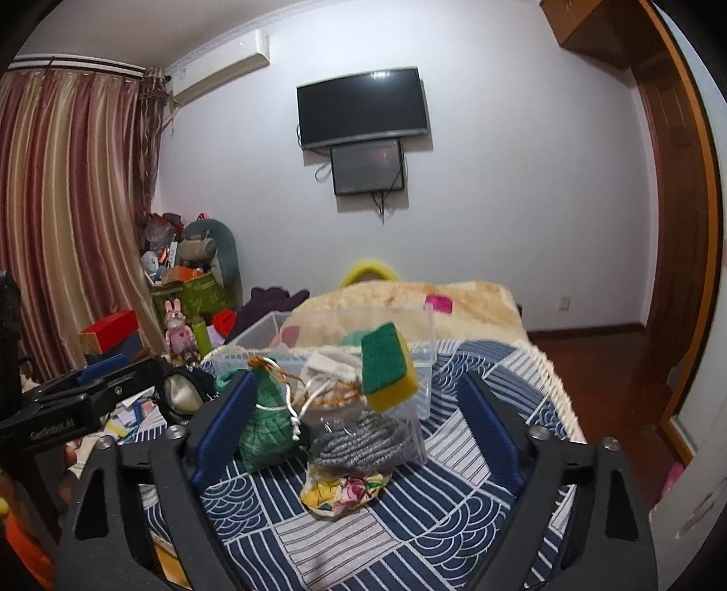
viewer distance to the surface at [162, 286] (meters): 1.5
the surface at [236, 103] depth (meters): 1.5
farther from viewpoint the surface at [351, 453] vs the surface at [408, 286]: surface at [408, 286]
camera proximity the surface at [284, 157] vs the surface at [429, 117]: surface at [429, 117]
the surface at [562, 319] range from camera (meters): 1.5
